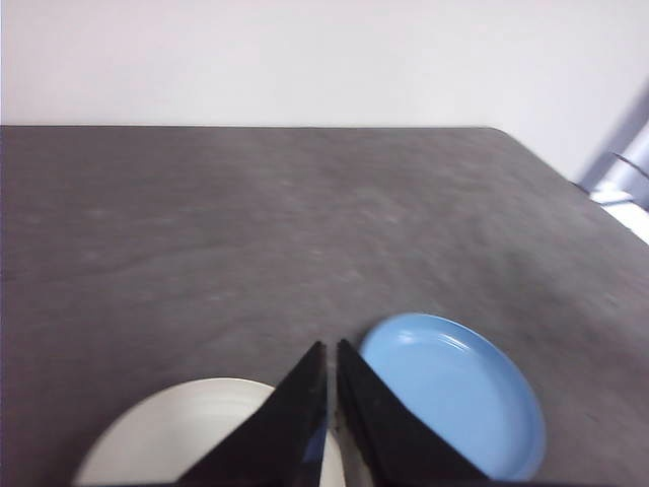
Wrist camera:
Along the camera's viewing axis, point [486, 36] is ninety-two centimetres out.
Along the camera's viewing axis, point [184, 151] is seventy centimetres out.
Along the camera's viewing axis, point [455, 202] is eighty-three centimetres out.
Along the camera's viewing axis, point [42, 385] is thirty-nine centimetres out.
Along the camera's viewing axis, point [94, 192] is fifty-eight centimetres out.
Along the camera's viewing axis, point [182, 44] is sixty-five centimetres out.
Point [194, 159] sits sixty-nine centimetres from the camera.
